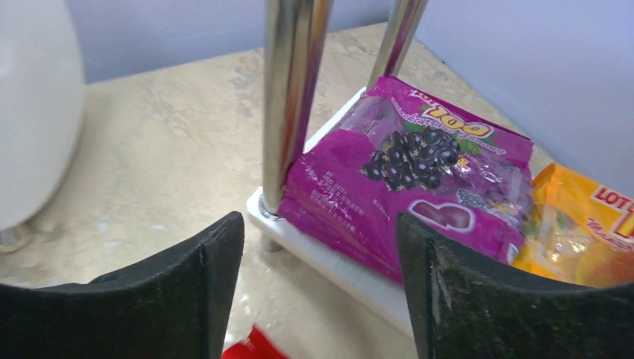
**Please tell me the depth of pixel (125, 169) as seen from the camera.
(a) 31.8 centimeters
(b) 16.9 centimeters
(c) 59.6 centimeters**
a

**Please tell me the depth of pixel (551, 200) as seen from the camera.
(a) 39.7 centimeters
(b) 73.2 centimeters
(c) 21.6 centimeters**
c

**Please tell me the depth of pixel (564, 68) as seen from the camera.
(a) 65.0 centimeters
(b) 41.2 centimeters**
b

